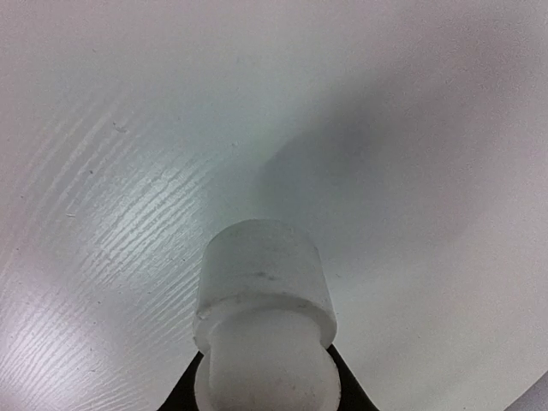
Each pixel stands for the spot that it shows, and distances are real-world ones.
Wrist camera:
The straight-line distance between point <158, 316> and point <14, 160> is 11.4 cm.
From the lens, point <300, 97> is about 11.8 cm away.
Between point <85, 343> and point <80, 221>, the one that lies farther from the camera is point <85, 343>.
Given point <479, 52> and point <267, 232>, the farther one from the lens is point <479, 52>.
